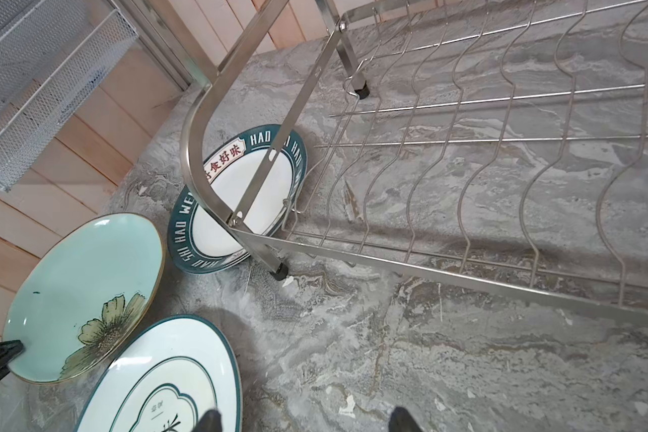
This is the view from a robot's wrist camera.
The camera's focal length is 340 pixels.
1. Would the dish rack at [455, 188] be on the right or left hand side of a person looking over the camera's shoulder?
Right.
2. If the dish rack at [455, 188] must end up exactly halfway across the photo, which way does it travel, left or right?
Left.
